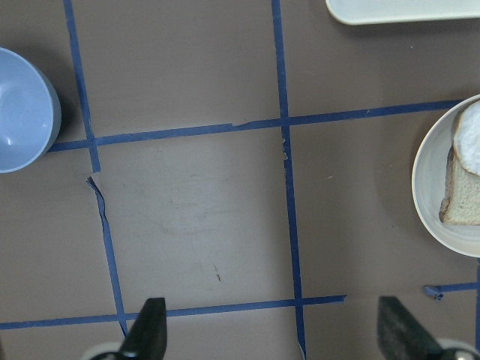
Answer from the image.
(1) Should the end effector go left or right so it's aligned with the bread at <460, 202>?
Solution: Right
(2) how far do I still have to push forward to be even with the bread at <460, 202>
Solution: Approx. 26.5 centimeters
(3) Tell me the sideways distance I'd have to cover to line up with the plate at <459, 238>.
Solution: 25.8 centimeters to the right
